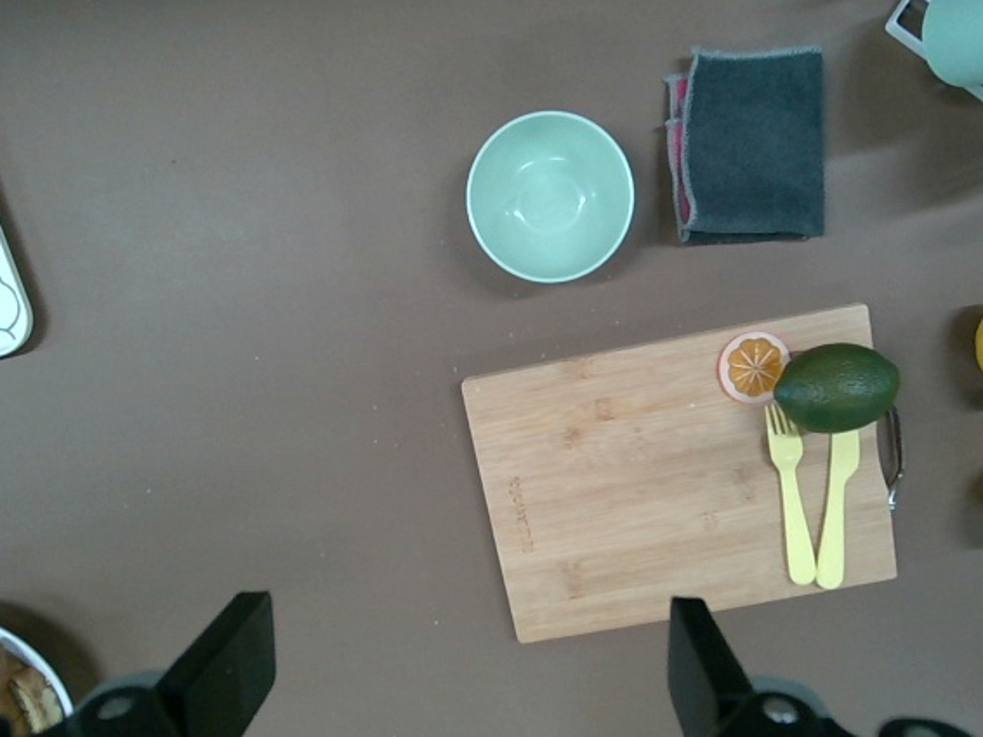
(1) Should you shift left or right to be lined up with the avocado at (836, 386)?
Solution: right
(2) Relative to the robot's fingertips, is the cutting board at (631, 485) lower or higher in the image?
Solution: higher
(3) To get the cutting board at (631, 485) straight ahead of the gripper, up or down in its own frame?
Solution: down
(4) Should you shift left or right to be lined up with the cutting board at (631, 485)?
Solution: right
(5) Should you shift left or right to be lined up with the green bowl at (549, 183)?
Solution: right
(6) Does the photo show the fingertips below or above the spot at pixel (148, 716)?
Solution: above
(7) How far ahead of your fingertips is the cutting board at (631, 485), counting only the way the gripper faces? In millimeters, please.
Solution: around 386 mm
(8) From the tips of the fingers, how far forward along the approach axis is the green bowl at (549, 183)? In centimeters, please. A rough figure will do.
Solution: around 38 cm
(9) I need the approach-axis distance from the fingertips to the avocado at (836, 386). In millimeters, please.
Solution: around 318 mm
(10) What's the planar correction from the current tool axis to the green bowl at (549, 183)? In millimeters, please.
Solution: right by 36 mm / up by 160 mm
